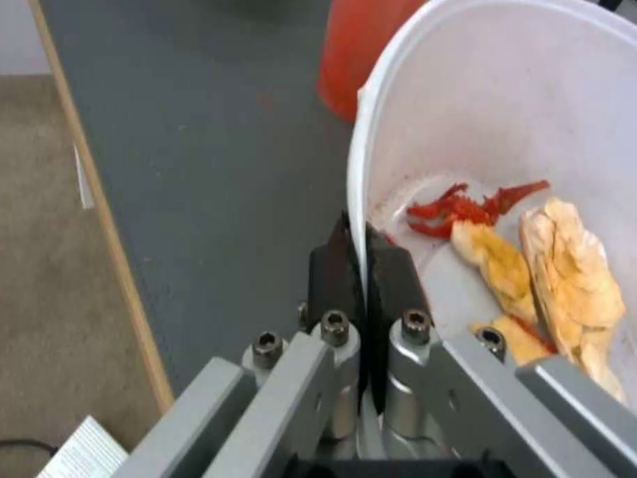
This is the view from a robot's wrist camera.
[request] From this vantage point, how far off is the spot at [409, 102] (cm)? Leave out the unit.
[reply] 18.6
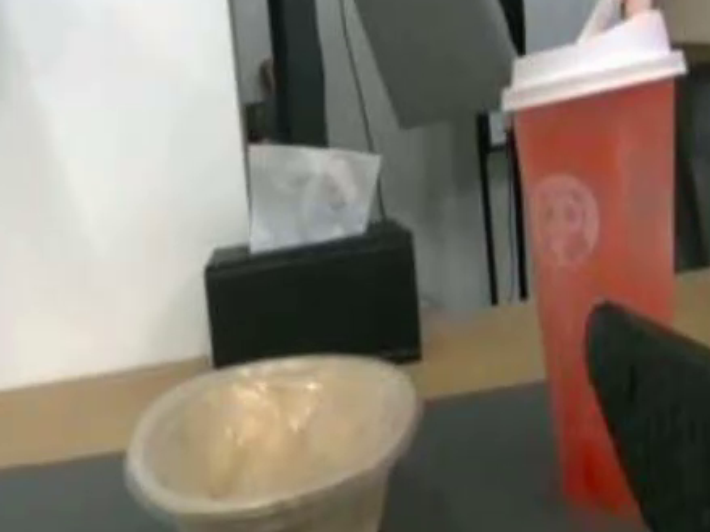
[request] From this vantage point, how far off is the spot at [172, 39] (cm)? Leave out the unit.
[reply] 87.1
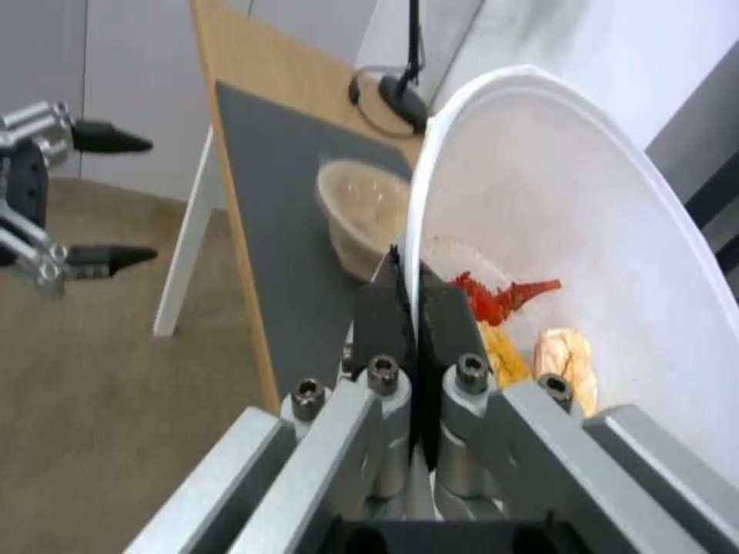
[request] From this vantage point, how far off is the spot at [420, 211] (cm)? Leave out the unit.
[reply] 12.9
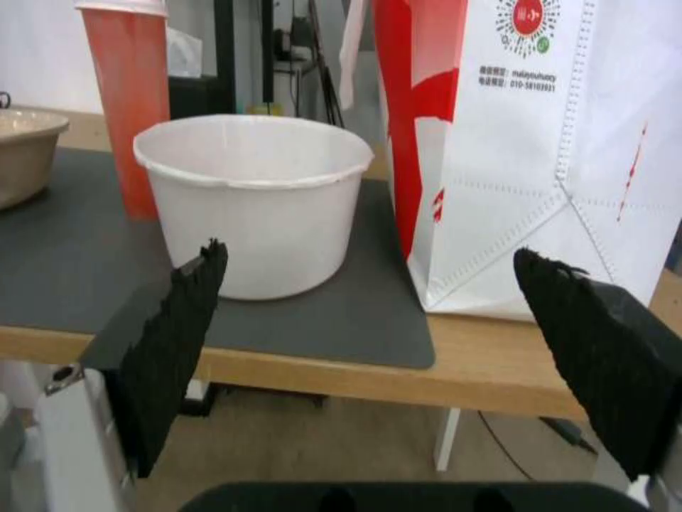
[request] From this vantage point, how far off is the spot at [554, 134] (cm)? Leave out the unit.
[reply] 25.4
